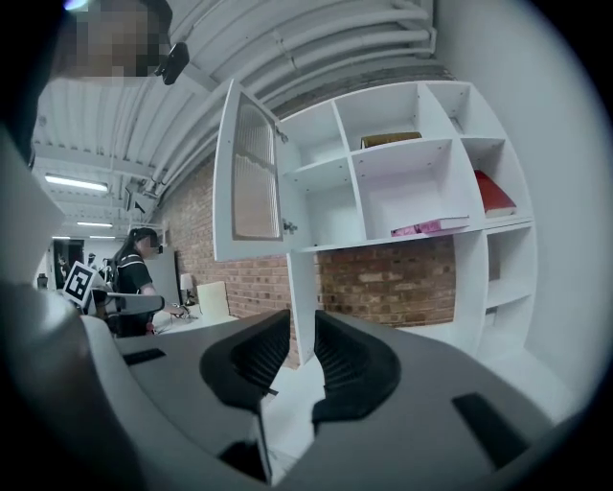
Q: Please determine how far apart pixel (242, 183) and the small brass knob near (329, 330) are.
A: No small brass knob in view.
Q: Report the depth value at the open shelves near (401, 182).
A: 587 millimetres.
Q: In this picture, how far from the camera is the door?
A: 413 millimetres.
